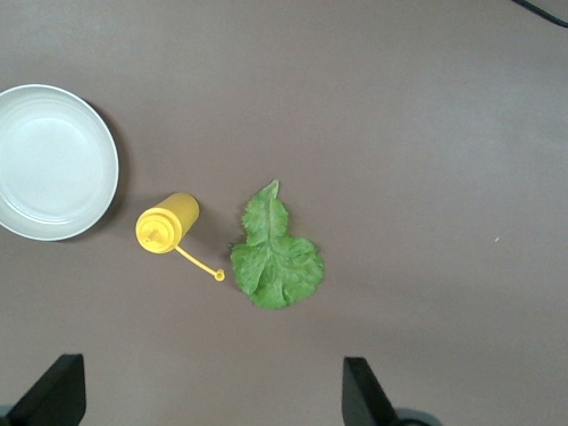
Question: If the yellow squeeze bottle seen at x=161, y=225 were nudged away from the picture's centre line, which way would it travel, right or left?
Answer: Left

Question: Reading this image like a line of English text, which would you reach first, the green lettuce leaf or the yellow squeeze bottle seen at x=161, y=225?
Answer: The yellow squeeze bottle

